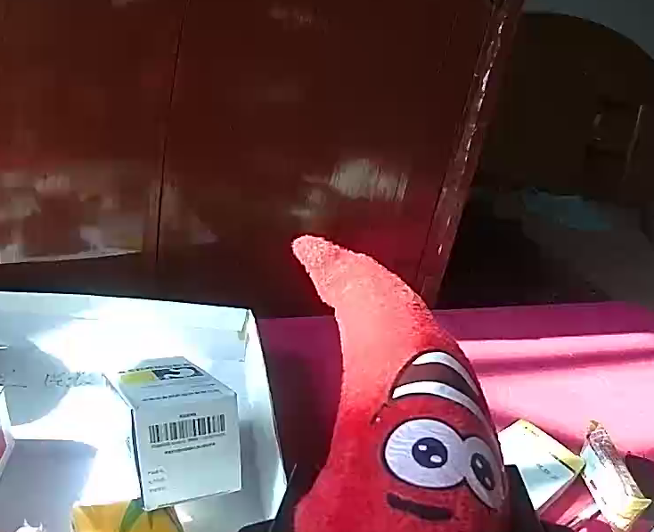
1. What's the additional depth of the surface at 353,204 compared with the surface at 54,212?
8.6 centimeters
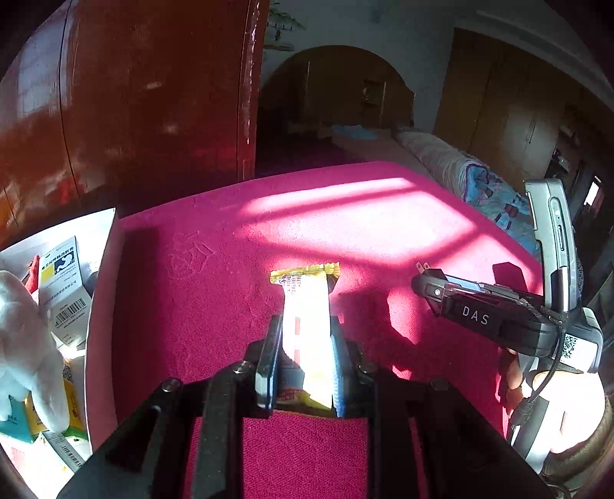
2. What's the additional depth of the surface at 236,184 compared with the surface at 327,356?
22.6 centimeters
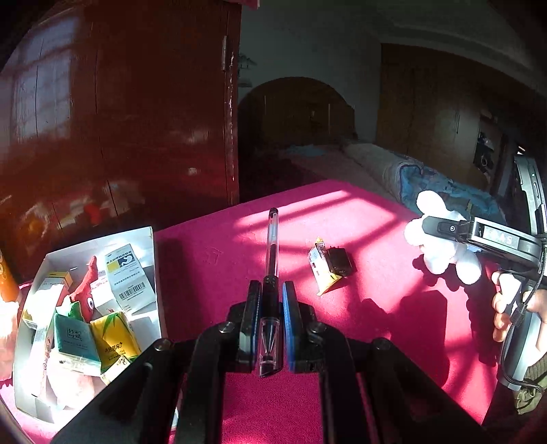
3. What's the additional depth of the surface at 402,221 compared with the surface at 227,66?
12.6 centimeters
